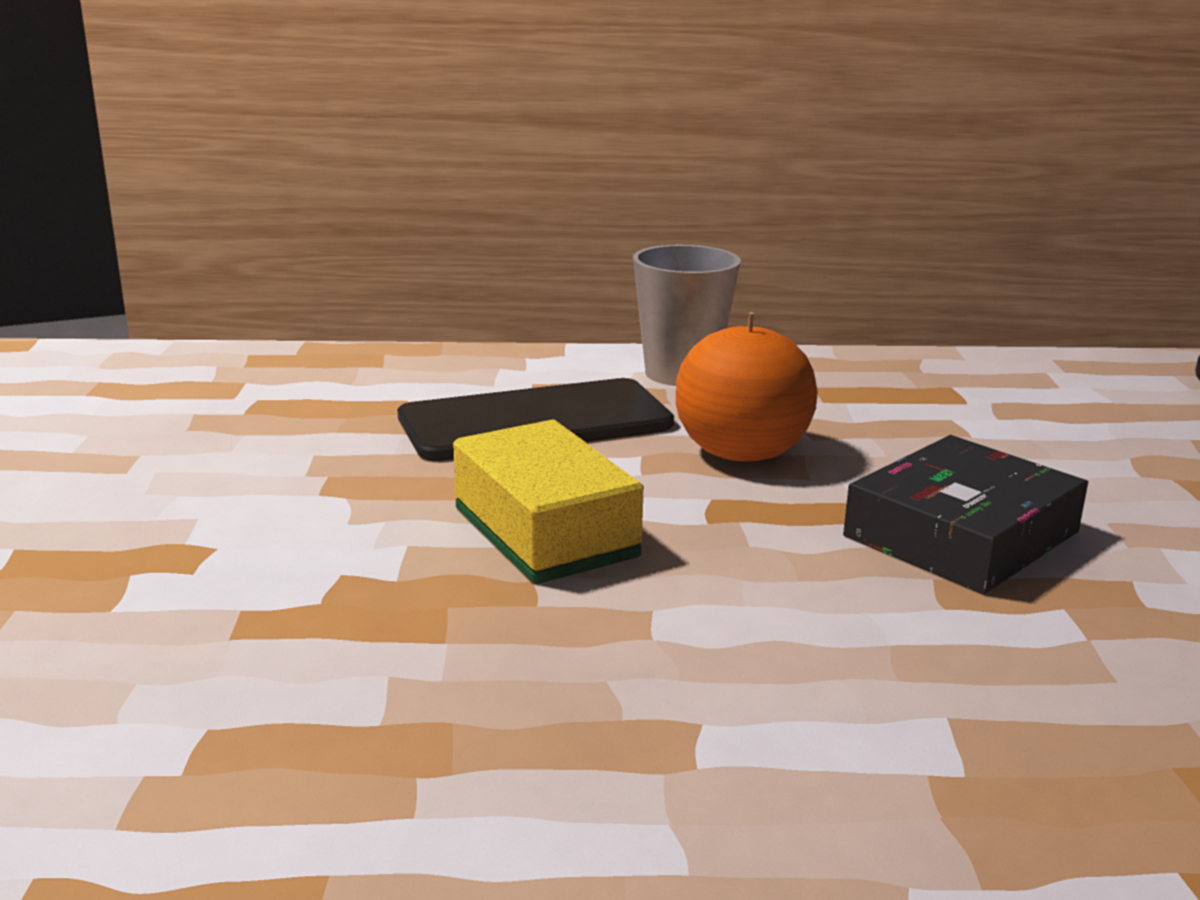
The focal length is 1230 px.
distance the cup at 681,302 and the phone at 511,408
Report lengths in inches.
4.8 inches.

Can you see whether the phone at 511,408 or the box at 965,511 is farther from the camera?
The phone.

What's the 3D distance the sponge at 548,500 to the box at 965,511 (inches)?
7.4 inches.

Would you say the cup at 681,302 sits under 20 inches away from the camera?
No.

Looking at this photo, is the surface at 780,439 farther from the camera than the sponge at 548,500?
Yes.

